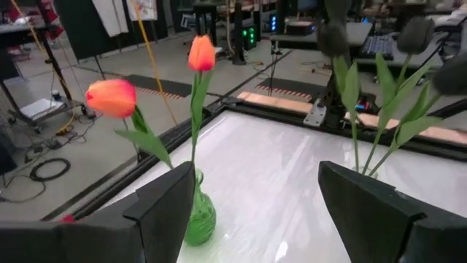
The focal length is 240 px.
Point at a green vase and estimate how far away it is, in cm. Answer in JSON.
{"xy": [201, 223], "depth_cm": 38.0}
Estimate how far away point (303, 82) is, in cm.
325.9
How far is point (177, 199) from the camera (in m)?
0.081
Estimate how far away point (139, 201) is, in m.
0.067
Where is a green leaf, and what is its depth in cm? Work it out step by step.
Pixel: (416, 126)
Edges: (395, 138), (431, 116)
Size in pixels = √((431 - 395)² + (138 - 116)²) = 42 px
Real size ≈ 4.7 cm
Depth = focal length · real size / size in pixels = 240 · 4.7 / 42 = 26.9 cm
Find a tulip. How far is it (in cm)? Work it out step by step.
Pixel: (111, 94)
Edges: (110, 79), (110, 115)
Size in pixels = 115 - 79 = 36 px
Real size ≈ 3.4 cm
Depth = focal length · real size / size in pixels = 240 · 3.4 / 36 = 22.7 cm
